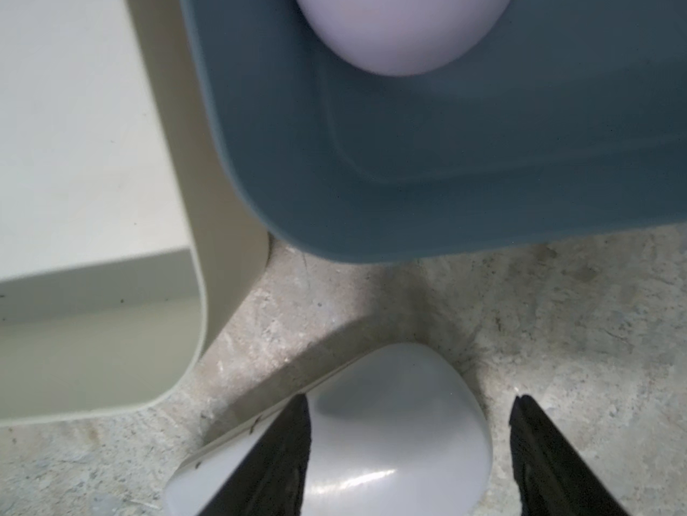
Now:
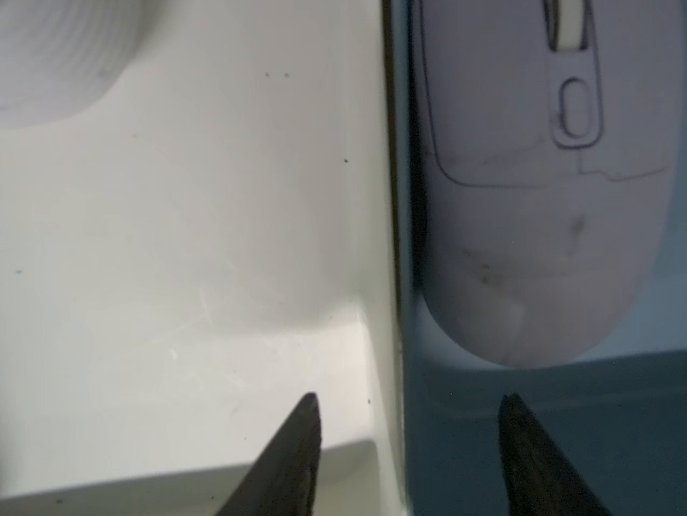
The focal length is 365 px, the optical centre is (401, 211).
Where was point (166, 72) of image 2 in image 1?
out of view
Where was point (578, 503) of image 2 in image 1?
on the gripper
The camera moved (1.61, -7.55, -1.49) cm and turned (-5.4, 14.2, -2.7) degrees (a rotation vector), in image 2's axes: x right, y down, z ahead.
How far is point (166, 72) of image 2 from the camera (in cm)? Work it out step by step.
Same point in image 1: out of view, so can't triangulate
Depth by eye ≈ 9.1 cm
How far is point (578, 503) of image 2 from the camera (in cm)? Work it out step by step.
Same point in image 1: it moves with the camera, so can't triangulate
Depth by eye ≈ 6.4 cm
